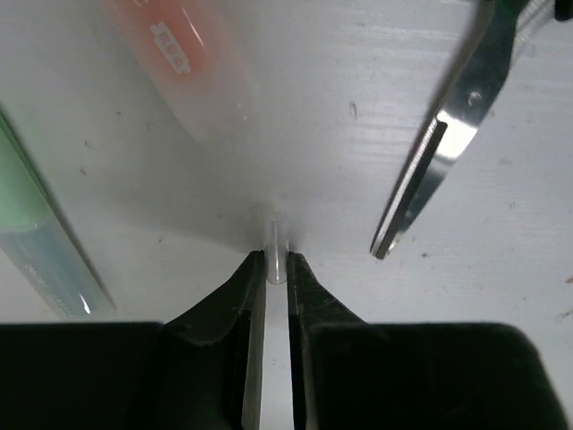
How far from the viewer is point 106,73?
108 millimetres

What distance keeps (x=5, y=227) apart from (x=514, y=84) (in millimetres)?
173

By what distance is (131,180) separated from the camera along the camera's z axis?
0.431ft

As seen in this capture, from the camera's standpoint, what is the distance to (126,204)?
0.453 ft

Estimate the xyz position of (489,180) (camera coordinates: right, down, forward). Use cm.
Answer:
(7.2, -1.2, 12.6)

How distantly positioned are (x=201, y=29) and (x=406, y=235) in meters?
0.102

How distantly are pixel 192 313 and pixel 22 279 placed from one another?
0.131 meters

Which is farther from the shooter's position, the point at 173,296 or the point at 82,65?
the point at 173,296

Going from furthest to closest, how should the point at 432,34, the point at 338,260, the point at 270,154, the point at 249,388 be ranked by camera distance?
the point at 338,260, the point at 270,154, the point at 432,34, the point at 249,388

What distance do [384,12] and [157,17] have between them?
2.30 inches

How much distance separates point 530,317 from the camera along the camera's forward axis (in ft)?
0.567

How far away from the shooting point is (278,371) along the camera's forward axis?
213 millimetres

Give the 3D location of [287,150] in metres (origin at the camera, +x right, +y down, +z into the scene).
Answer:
(0.000, -0.022, 0.122)

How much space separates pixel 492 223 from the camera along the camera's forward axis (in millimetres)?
138

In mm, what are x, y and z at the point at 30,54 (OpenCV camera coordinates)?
(-74, -46, 105)

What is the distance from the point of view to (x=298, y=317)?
81 millimetres

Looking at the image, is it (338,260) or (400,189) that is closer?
(400,189)

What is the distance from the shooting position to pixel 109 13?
96 millimetres

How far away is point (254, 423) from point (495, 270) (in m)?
0.124

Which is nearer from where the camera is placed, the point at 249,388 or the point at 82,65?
the point at 249,388

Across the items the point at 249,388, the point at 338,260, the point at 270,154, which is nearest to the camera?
the point at 249,388

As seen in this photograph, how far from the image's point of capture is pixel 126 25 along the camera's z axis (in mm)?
94
